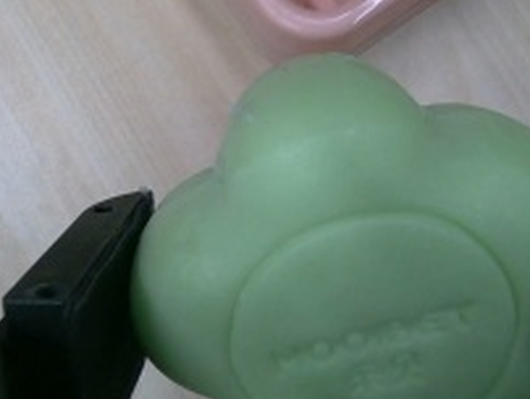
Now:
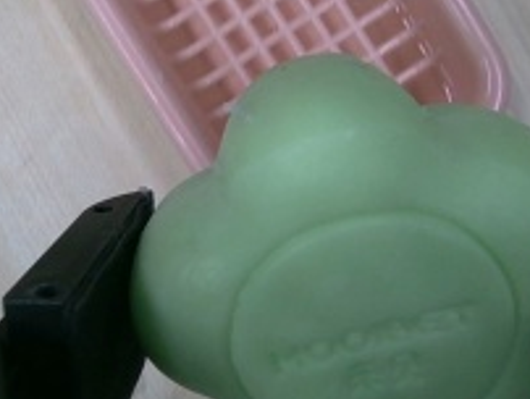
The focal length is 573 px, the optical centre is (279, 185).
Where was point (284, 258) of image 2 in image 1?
moved
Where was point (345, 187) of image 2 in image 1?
moved
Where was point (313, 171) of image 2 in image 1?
moved
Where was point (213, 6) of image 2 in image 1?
out of view
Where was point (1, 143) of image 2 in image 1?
out of view
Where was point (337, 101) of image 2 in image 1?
moved
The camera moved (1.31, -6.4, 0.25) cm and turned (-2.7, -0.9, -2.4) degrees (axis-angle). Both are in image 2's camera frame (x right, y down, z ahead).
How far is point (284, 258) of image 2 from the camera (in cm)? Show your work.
In image 1: it moved, so can't triangulate
Depth by eye ≈ 6.8 cm
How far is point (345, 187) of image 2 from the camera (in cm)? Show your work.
In image 1: it moved, so can't triangulate
Depth by eye ≈ 6.6 cm
